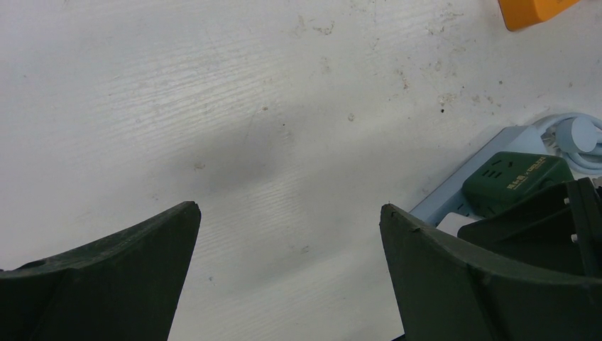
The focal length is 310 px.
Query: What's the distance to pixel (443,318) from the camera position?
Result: 8.3 centimetres
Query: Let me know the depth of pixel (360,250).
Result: 29.8 centimetres
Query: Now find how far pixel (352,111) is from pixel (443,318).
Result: 21.2 centimetres
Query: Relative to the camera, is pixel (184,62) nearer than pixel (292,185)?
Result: yes
